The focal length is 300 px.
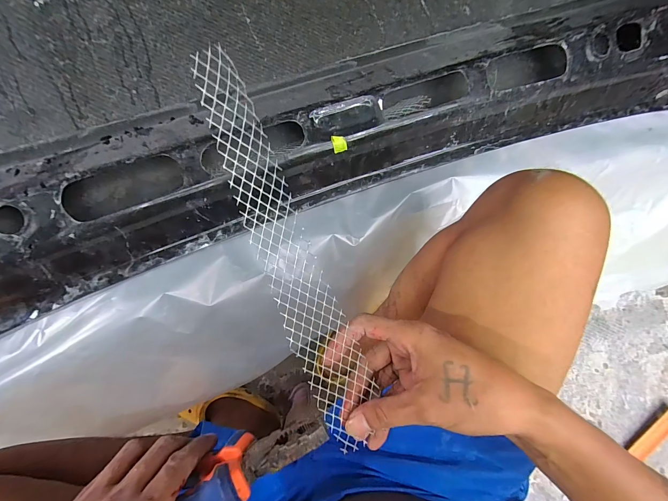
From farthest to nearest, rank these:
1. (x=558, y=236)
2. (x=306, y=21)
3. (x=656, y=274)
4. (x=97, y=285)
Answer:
1. (x=656, y=274)
2. (x=306, y=21)
3. (x=97, y=285)
4. (x=558, y=236)

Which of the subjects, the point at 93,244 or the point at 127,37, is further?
the point at 127,37

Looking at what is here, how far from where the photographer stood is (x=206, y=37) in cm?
43.2

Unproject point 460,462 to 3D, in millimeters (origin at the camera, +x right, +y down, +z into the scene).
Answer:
(125, 209, 296)

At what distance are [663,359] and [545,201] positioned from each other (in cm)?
79.8

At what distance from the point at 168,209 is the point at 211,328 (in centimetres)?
17.6

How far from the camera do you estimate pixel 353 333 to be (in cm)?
24.2

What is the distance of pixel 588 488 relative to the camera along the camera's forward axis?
20.5 centimetres

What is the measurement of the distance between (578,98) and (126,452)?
70.0cm

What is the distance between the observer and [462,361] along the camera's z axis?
0.691 ft

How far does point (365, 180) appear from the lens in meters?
0.44

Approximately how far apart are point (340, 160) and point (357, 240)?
11.3 cm

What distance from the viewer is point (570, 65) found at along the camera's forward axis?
0.43m

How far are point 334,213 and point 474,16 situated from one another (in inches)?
15.08

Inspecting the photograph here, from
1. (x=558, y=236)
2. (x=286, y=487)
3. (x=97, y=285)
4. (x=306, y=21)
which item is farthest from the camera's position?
(x=306, y=21)

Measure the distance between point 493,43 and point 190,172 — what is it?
45.0 cm

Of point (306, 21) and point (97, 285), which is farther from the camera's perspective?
point (306, 21)

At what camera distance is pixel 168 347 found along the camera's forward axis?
0.43 metres

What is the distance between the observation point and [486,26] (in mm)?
465

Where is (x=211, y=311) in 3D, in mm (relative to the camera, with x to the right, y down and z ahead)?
(-168, 83, 411)

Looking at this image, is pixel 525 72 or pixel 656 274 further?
pixel 656 274

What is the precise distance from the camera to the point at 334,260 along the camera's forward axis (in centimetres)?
43.2

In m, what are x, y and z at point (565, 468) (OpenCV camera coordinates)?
(0.159, 0.150, 0.207)
